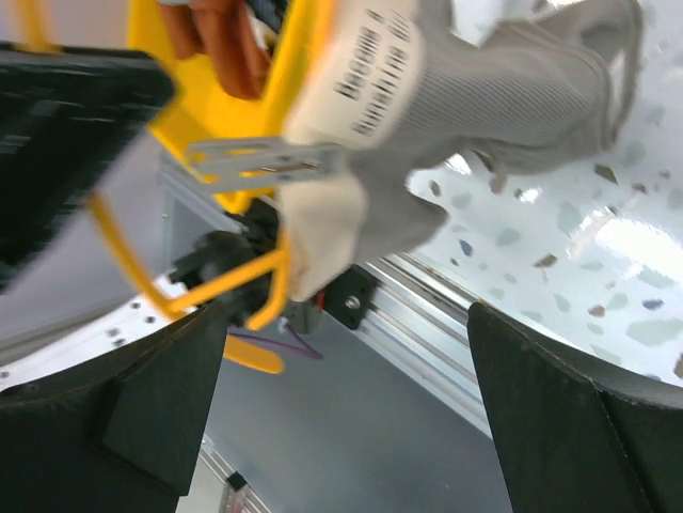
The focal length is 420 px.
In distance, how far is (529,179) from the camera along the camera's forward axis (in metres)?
0.32

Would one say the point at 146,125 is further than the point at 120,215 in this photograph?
No

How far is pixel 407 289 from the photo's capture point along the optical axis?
412mm

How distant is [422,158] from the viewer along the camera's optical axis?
207 millimetres

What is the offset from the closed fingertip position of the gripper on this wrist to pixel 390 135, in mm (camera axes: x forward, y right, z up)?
(15, 17, 68)

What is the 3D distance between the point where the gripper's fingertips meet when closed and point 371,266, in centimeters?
28.3

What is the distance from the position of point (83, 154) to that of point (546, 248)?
0.30 m

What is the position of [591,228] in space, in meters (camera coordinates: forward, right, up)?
(0.300, 0.174, 0.025)

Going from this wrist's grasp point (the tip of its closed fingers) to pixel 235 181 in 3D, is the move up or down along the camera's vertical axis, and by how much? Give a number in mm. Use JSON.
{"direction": "up", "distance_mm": 48}

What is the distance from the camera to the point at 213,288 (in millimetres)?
190

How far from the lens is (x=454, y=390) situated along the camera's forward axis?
0.41 meters

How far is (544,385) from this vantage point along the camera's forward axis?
0.09m

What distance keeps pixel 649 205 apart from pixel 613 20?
120mm

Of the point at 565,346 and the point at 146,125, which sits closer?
the point at 565,346

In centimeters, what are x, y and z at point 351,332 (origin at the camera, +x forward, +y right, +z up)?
(47.3, 0.2, -7.8)

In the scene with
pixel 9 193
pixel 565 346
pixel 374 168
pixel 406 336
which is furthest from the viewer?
pixel 406 336

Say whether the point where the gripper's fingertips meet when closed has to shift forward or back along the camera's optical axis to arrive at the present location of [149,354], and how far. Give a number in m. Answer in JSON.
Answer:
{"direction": "back", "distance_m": 0.054}

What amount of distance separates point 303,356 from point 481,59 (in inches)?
16.98

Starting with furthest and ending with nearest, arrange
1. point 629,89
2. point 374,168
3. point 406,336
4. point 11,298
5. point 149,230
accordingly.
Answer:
point 149,230, point 11,298, point 406,336, point 629,89, point 374,168

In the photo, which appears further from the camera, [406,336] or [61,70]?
[406,336]

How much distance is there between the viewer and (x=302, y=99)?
5.91 inches

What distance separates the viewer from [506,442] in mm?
114

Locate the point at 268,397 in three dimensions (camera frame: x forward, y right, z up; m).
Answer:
(0.610, -0.119, -0.195)

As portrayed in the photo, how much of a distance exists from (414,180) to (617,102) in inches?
6.30

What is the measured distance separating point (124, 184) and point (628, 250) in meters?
0.60

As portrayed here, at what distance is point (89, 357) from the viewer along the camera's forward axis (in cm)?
33.3
